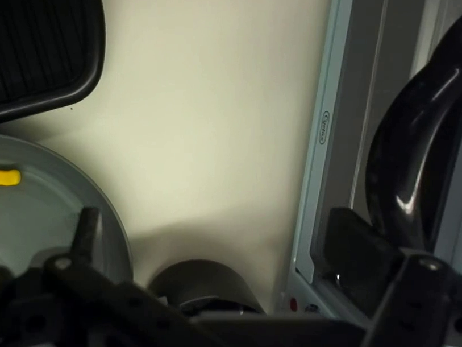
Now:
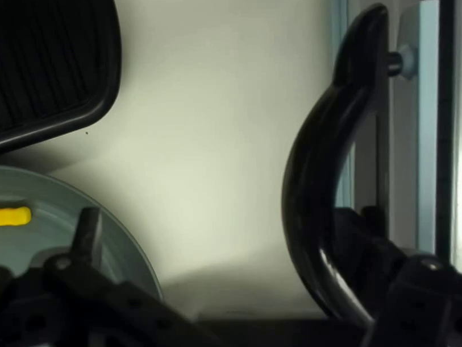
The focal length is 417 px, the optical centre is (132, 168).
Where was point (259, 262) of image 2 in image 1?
[214, 225]
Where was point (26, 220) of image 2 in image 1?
[16, 181]
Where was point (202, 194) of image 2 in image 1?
[169, 166]
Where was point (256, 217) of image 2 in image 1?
[213, 187]
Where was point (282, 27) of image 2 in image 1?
[244, 26]
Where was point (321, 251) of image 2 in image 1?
moved
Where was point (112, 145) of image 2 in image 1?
[94, 120]
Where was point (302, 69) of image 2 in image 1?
[259, 63]
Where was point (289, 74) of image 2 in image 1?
[248, 66]
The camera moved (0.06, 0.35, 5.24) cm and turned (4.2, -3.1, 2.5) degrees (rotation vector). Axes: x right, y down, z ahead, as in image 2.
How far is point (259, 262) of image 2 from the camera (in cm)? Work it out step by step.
Match in image 1: (214, 225)
Lens distortion: small
Without the rotation = (214, 225) rotated by (-4.2, 3.1, -2.5) degrees = (242, 253)
Disparity in x = 242 - 259 = -17 px
Pixels from centre = 242 - 132 = 110 px
Depth = (focal length * move right - pixels from centre * move ahead) / disparity = (417 * 0.06 - 110 * 5.24) / (-17) = (25.02 - 576.4) / (-17) = -551.38 / (-17) = 32.4 cm
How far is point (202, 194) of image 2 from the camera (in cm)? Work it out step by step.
Match in image 1: (169, 166)
Lens distortion: small
Without the rotation = (169, 166) rotated by (-4.2, 3.1, -2.5) degrees = (193, 195)
Disparity in x = 193 - 202 = -9 px, too small to triangulate
Depth: about 32.4 cm
